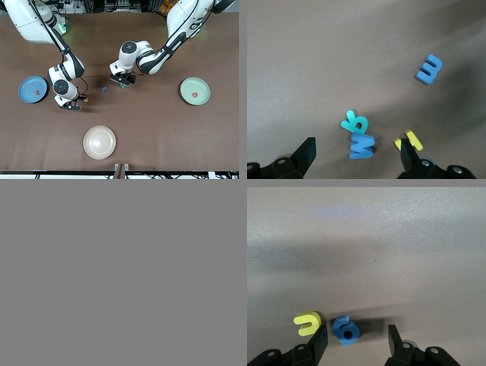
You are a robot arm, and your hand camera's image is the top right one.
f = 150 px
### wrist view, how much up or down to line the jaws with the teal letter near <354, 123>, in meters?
Go 0.016 metres up.

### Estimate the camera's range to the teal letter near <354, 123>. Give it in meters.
Its depth is about 0.195 metres.

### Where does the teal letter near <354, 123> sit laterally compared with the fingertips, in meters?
0.007 metres to the left, more or less.

